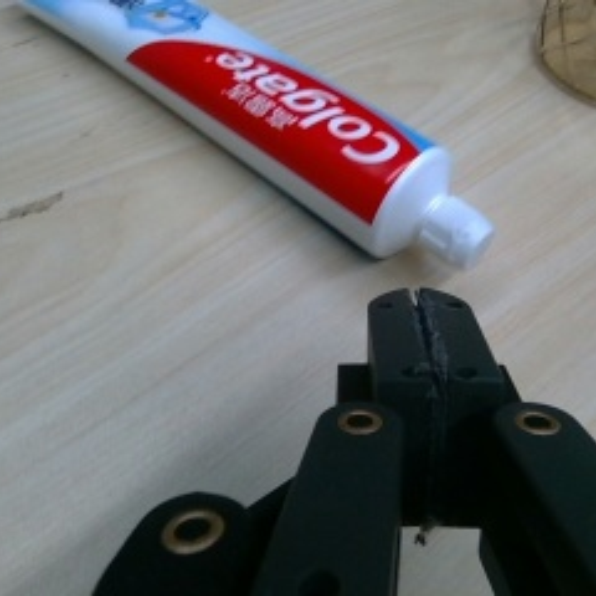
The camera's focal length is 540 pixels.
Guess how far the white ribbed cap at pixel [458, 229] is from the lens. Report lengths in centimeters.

15.2

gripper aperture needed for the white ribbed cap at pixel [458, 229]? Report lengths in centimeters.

2.0

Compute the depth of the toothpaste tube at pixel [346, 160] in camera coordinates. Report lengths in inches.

6.0

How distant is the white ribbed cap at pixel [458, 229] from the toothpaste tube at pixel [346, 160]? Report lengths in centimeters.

3.7

